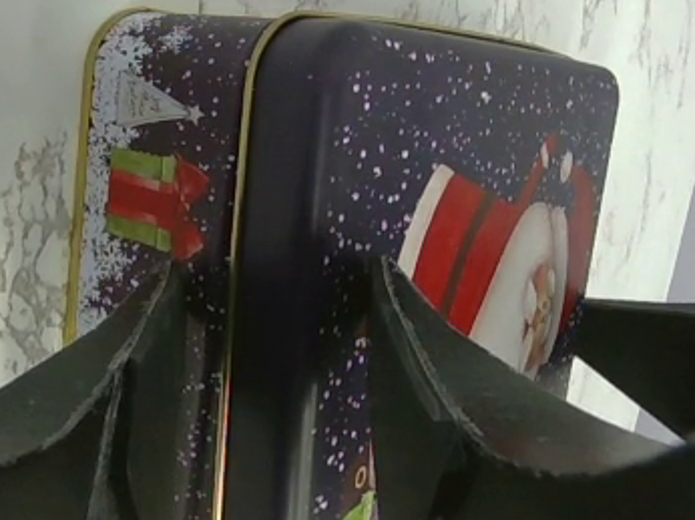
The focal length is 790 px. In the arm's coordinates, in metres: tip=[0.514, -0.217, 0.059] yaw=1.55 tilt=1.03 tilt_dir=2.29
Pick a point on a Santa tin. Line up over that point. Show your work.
Santa tin: pixel (501, 264)
Spot straight below the gripper: (274, 283)
Error right in the image ≈ 0.073 m
Error up in the image ≈ -0.014 m, ignoring height (the point only appears above the landing spot because of the viewpoint)
Image right, in the arm's axes = (cos(yaw), sin(yaw)) = (cos(1.55), sin(1.55)) = (0.021, 1.000)
Image up, in the arm's axes = (-sin(yaw), cos(yaw)) = (-1.000, 0.021)
Move = error right × image right + error up × image up = 0.073 × (0.021, 1.000) + (-0.014) × (-1.000, 0.021) = (0.016, 0.073) m
Target = tip + move = (0.514, -0.217) + (0.016, 0.073) = (0.530, -0.144) m
Distance to move = √(0.016² + 0.073²) = 0.075 m
Lined up before moving (within 0.02 m)? 0.075 ≥ 0.02, so no
